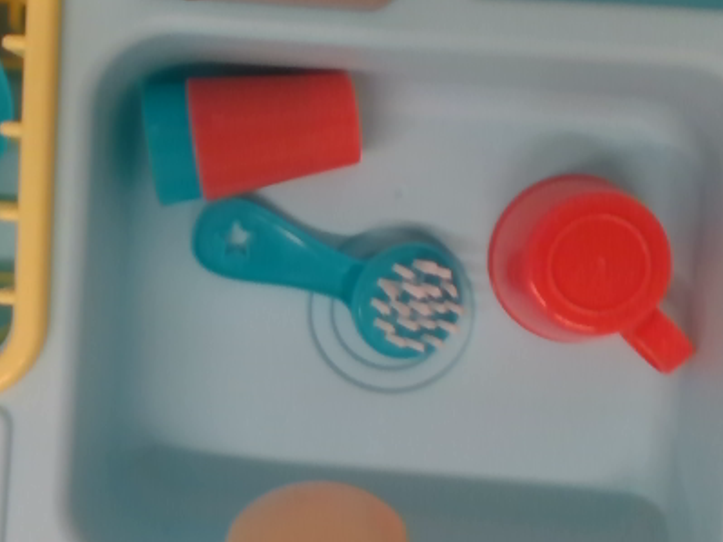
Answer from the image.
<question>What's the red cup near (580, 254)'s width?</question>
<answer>Approx. 2.4 inches.</answer>
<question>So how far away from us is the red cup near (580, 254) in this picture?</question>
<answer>Approx. 13.6 inches.</answer>
